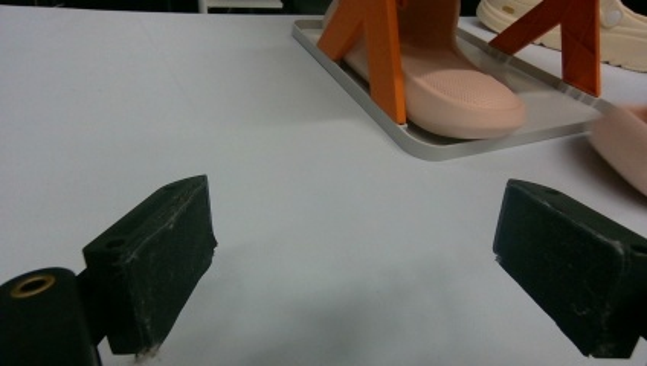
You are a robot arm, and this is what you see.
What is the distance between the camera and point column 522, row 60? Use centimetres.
It's roughly 38.0 cm from the lens.

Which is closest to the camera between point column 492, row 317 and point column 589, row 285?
Point column 589, row 285 is closest.

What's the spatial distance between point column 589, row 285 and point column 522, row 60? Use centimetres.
Looks like 39.4 cm.

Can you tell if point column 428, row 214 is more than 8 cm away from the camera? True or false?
True.

